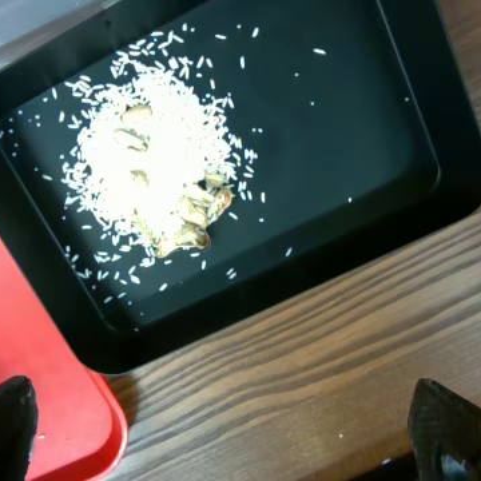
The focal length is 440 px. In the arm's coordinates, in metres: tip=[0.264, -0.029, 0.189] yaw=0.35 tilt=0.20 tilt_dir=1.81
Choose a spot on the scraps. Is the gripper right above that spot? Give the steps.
Scraps: pixel (154, 174)
Where the gripper would land: (217, 225)
Gap right in the image ≈ -0.039 m
Gap up in the image ≈ 0.034 m
Image right, in the arm's axes = (cos(yaw), sin(yaw)) = (cos(0.35), sin(0.35)) = (0.939, 0.343)
Image up, in the arm's axes = (-sin(yaw), cos(yaw)) = (-0.343, 0.939)
Move = gap right · image right + gap up · image up = -0.039 · (0.939, 0.343) + 0.034 · (-0.343, 0.939) = (-0.048, 0.019) m
New position = tip + move = (0.264, -0.029) + (-0.048, 0.019) = (0.216, -0.010) m
Distance to move = √((-0.048)² + 0.019²) = 0.052 m
Lined up (within 0.02 m)? 0.052 ≥ 0.02, so no
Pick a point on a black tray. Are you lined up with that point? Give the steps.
Black tray: pixel (401, 159)
Where the gripper would land: (217, 225)
Gap right in the image ≈ 0.117 m
Gap up in the image ≈ 0.044 m
Image right, in the arm's axes = (cos(yaw), sin(yaw)) = (cos(0.35), sin(0.35)) = (0.939, 0.343)
Image up, in the arm's axes = (-sin(yaw), cos(yaw)) = (-0.343, 0.939)
Move = gap right · image right + gap up · image up = 0.117 · (0.939, 0.343) + 0.044 · (-0.343, 0.939) = (0.095, 0.081) m
New position = tip + move = (0.264, -0.029) + (0.095, 0.081) = (0.359, 0.052) m
Distance to move = √(0.095² + 0.081²) = 0.125 m
Lined up (within 0.02 m)? 0.125 ≥ 0.02, so no
